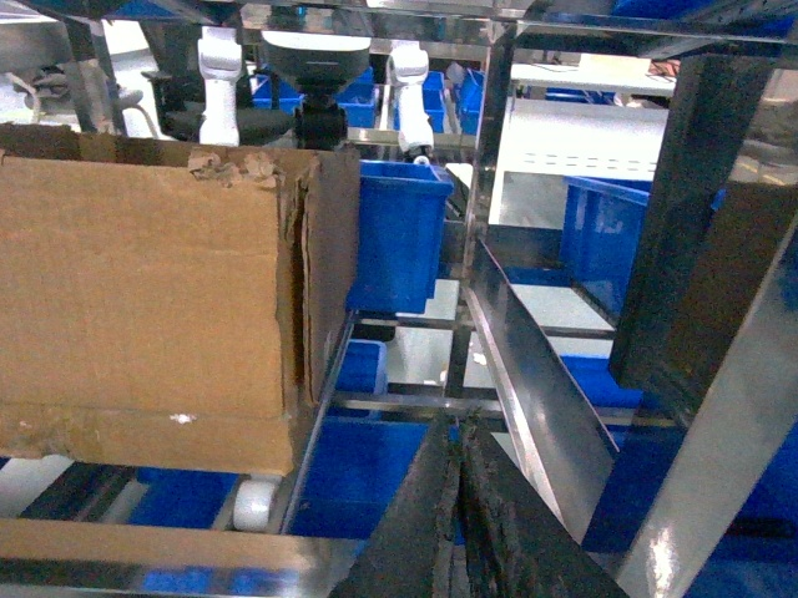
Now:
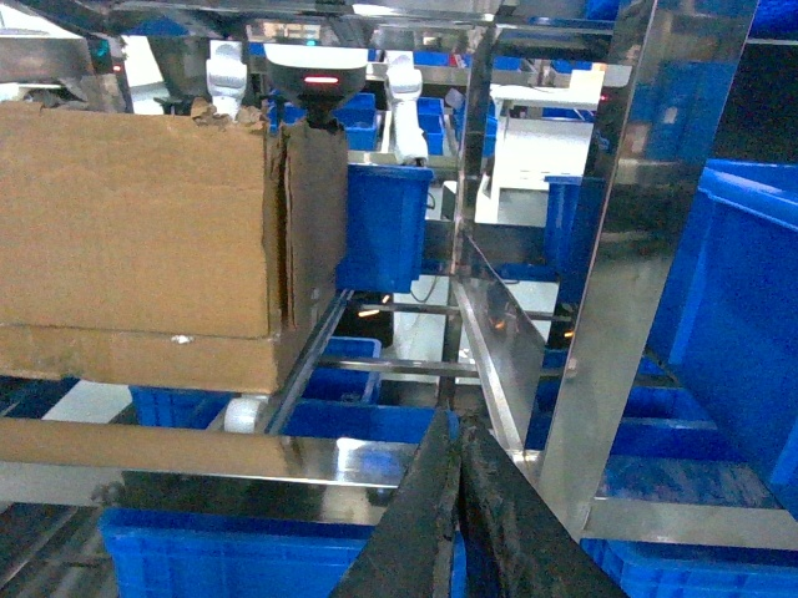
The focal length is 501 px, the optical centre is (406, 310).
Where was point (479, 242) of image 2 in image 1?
[492, 245]
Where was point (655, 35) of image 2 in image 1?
out of view
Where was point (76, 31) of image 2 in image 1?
[52, 15]
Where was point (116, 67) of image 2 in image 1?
[98, 50]
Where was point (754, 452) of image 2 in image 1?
out of view
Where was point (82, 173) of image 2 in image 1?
[58, 234]
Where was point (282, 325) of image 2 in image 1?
[298, 401]
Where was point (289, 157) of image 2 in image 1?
[307, 213]
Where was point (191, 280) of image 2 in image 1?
[192, 356]
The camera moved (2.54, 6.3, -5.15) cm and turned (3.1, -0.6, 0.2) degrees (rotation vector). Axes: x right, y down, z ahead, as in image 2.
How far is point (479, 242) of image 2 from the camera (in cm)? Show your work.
Same point in image 1: (492, 245)
Lens distortion: small
Corrected for the turn = (492, 245) rotated by (-3.1, 0.6, -0.2) degrees = (497, 272)
Shift in y = 272 - 242 = 30 px
Pixels from centre = 272 - 310 = -38 px
Depth = (focal length * move down - pixels from centre * move ahead) / shift = (501 * 6.3 - (-38) * (-5.15)) / 30 = (3156.3 - 195.7) / 30 = 2960.6 / 30 = 98.7 cm
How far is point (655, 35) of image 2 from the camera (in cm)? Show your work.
Same point in image 1: out of view, so can't triangulate
Depth by eye ~ 18.9 cm
